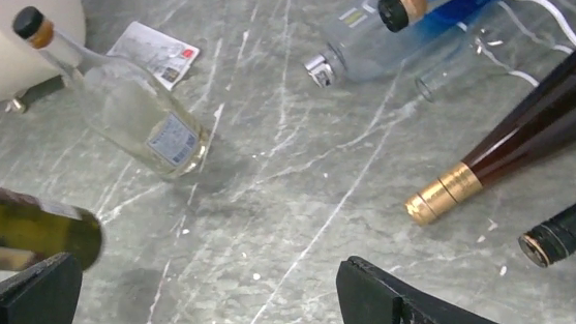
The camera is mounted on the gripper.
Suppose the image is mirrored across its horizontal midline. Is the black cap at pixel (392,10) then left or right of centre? right
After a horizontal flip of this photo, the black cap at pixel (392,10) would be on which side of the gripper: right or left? left
